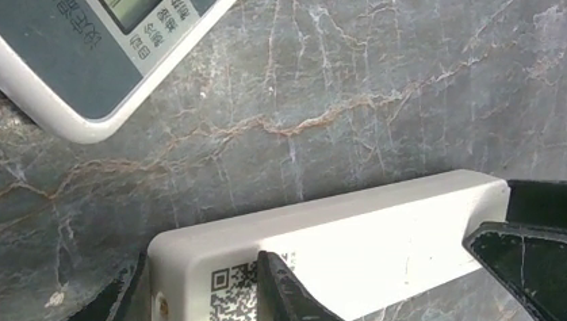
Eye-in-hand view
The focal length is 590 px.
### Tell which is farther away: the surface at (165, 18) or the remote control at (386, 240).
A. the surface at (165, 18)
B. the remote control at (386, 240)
B.

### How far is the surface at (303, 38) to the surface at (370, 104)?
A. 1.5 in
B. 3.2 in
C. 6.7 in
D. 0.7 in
A.

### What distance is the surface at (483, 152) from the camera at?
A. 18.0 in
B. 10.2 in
B.

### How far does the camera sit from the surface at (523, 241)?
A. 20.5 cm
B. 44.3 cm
A.

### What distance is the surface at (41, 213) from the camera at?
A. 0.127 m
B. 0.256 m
A.

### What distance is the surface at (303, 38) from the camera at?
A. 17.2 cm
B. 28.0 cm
A.

